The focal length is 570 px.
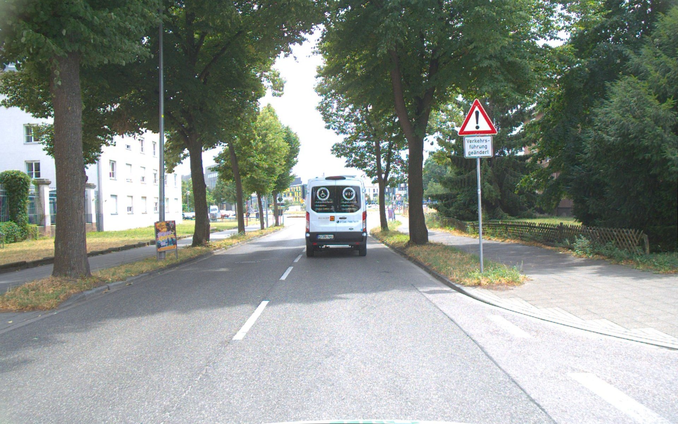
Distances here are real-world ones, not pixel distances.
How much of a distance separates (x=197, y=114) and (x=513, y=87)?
38.9 feet

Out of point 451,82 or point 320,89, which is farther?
point 320,89

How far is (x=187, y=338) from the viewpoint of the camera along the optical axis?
696 centimetres

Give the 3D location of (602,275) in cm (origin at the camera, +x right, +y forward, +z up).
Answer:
(516, 1142, -127)

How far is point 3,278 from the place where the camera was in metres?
14.6

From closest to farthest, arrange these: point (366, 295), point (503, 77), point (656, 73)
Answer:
point (366, 295), point (656, 73), point (503, 77)

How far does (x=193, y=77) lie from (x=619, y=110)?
1526 centimetres

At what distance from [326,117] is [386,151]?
4.39 meters

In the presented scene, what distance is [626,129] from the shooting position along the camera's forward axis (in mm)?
12965

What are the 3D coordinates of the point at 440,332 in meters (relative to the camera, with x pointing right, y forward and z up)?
(1.21, 7.14, -1.48)

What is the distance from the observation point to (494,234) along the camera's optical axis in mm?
23641

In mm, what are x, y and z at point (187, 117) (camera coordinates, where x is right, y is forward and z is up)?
(-6419, 23283, 3548)

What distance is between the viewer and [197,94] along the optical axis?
21789 mm

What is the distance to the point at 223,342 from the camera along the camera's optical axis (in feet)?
22.0

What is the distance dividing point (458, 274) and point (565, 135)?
1278 cm

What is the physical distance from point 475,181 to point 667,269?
33291 millimetres

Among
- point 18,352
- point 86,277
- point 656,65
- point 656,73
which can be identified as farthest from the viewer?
point 656,65

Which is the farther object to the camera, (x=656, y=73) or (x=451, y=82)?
(x=451, y=82)

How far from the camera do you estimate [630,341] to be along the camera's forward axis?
262 inches

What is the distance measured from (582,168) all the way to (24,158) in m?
42.1

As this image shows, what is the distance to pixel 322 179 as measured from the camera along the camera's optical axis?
17.8 m

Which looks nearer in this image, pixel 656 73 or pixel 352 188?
pixel 656 73

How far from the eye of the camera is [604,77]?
69.8 feet
